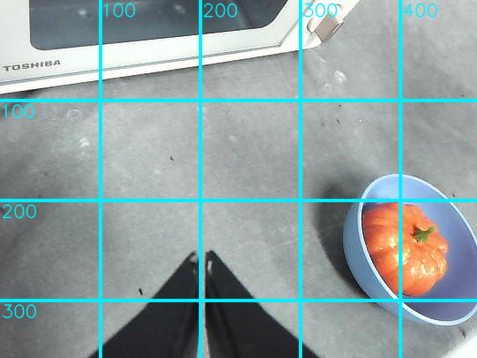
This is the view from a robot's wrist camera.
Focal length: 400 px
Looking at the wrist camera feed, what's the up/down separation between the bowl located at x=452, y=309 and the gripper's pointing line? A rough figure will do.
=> Down 165 millimetres
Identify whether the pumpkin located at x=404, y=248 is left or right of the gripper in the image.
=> Right
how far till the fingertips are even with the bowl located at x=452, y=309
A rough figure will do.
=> 176 millimetres
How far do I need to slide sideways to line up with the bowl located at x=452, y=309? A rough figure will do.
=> Right 213 millimetres
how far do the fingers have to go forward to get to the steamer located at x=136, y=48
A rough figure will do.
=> 251 millimetres
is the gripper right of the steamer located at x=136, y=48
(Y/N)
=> Y
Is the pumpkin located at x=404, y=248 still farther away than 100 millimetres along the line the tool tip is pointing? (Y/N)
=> Y
